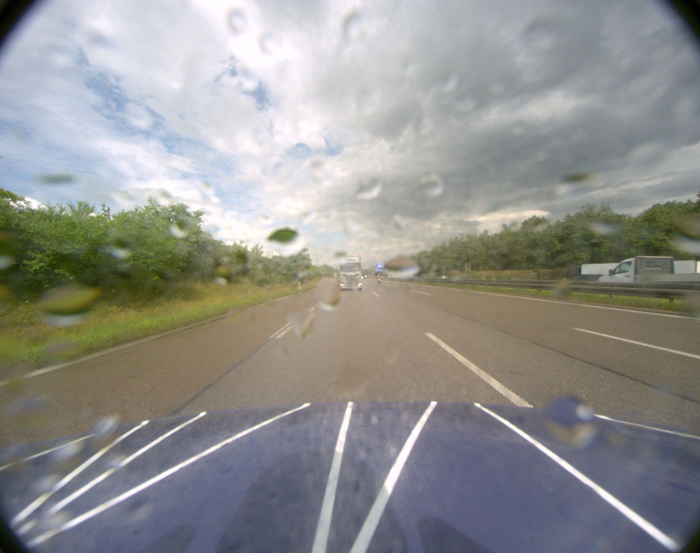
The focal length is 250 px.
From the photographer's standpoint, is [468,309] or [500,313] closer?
[500,313]

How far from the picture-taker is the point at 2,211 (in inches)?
360

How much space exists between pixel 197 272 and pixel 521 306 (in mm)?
24135

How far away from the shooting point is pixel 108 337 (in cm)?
698

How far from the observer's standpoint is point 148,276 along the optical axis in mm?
14682

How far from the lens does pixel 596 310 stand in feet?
31.0

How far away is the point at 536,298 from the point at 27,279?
2549 centimetres

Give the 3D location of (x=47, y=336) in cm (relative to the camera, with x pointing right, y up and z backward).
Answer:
(-1071, -201, -866)

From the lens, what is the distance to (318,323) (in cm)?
897

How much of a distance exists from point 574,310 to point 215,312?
49.8 ft

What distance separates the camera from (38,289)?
35.4 ft

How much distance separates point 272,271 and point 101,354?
35077mm

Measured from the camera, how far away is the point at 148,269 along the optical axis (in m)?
14.6

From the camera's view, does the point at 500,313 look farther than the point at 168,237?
No

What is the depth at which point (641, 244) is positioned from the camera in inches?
1665

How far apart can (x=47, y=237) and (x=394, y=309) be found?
14.3m

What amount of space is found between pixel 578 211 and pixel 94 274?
341ft

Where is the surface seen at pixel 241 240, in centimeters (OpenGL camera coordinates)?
(-1594, 563, -3551)

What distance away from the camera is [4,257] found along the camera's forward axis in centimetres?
1037

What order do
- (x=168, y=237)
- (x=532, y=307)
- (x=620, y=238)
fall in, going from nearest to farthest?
(x=532, y=307) → (x=168, y=237) → (x=620, y=238)

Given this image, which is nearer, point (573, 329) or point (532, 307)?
point (573, 329)

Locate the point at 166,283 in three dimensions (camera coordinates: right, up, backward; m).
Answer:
(-14.03, -0.30, -18.69)

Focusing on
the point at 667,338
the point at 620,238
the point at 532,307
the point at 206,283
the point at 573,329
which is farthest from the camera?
the point at 620,238
